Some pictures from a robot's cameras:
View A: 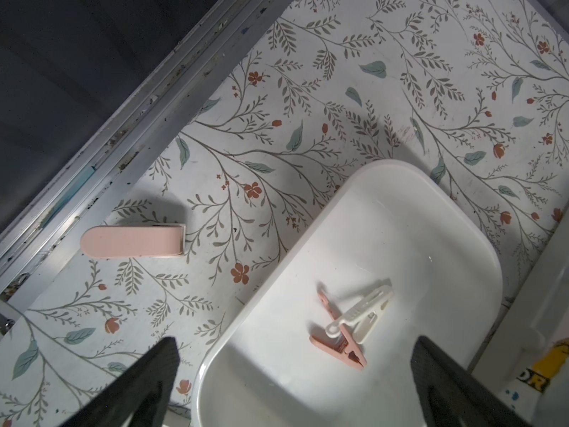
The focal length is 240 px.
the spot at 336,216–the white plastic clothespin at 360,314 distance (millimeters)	88
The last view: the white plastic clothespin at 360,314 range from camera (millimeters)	217
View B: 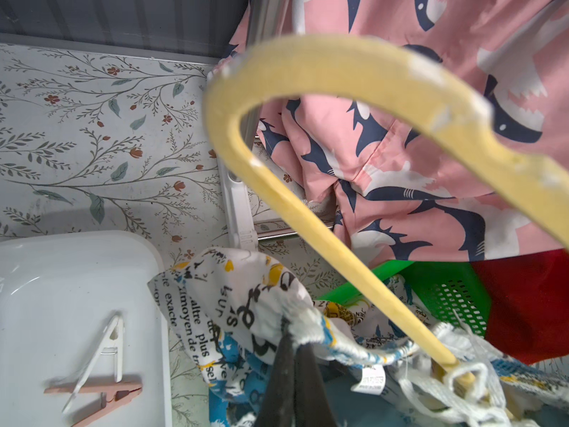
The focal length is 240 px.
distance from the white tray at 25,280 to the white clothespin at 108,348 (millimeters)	106
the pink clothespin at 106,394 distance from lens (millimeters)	239
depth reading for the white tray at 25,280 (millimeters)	256
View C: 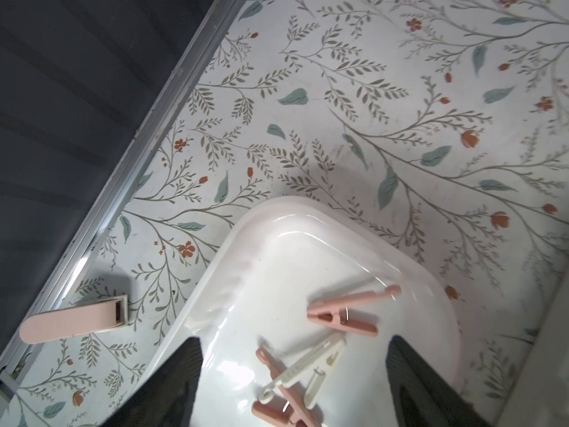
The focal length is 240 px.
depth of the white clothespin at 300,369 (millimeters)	193
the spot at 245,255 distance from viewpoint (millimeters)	206
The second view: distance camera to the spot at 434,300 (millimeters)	374
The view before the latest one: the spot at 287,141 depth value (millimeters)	388
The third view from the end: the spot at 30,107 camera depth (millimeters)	199
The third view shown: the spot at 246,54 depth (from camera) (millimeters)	267
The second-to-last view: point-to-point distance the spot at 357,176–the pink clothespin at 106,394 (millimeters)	339
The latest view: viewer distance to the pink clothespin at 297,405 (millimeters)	192
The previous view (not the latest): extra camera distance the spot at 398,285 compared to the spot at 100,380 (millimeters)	103
